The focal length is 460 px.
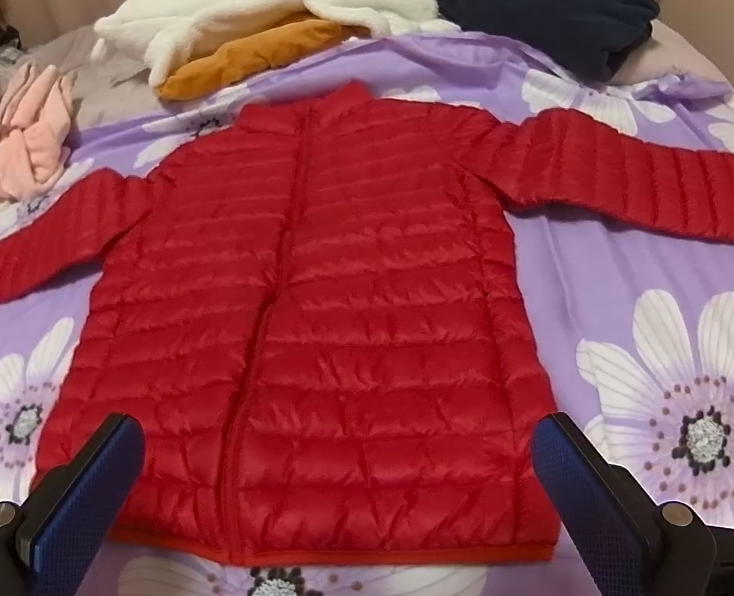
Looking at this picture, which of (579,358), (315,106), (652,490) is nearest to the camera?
(652,490)

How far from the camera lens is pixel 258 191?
0.460 m

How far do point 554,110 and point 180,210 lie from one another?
0.402 m

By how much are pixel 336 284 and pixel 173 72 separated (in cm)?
45.7

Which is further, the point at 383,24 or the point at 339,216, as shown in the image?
the point at 383,24

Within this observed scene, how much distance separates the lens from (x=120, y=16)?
540mm

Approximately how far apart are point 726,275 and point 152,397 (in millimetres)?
469

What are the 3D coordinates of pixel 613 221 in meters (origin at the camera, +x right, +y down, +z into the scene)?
(0.217, -0.065, 0.363)

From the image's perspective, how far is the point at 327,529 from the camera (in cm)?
22.3

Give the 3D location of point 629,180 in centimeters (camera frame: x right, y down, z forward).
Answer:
(24.3, -10.5, 36.8)

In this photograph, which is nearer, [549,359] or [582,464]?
[582,464]

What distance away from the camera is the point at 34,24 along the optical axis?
1071 millimetres

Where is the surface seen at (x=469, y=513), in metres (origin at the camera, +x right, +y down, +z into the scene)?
(0.055, 0.114, 0.222)

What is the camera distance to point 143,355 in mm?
334

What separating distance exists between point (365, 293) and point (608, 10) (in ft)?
1.600

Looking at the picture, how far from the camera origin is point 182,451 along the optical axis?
0.869 ft

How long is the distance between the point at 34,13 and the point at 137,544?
1686mm

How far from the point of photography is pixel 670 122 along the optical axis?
442 millimetres

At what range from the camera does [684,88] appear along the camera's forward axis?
450 millimetres

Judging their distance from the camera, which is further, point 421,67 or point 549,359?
point 421,67

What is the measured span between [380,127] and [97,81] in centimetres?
62.6

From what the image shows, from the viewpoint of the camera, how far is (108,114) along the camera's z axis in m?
0.651

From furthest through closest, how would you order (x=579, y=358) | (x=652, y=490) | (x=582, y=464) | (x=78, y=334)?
(x=78, y=334), (x=579, y=358), (x=652, y=490), (x=582, y=464)
